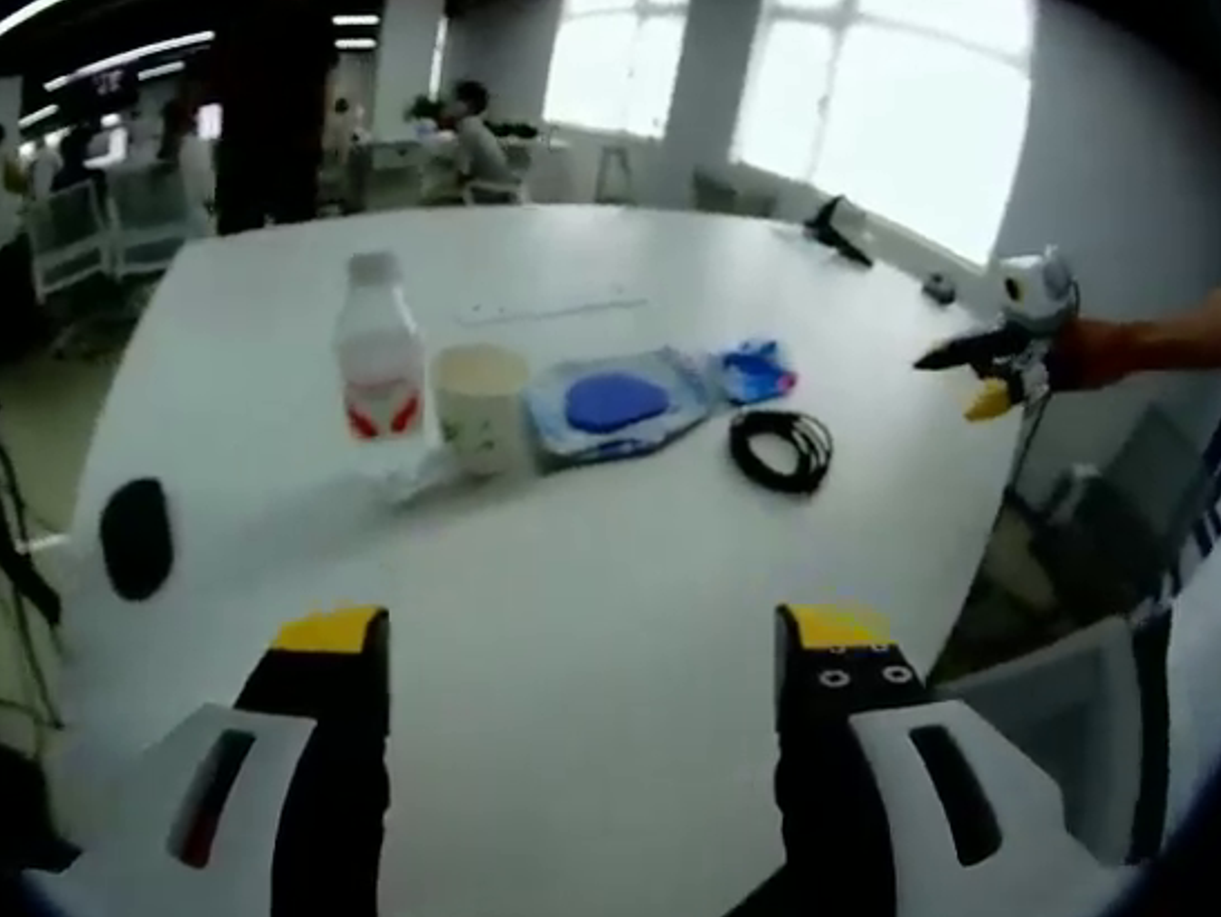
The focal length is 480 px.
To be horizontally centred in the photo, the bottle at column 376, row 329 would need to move right.
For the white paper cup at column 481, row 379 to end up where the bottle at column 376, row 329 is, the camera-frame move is 45 millimetres left, 24 millimetres up and 73 millimetres back.
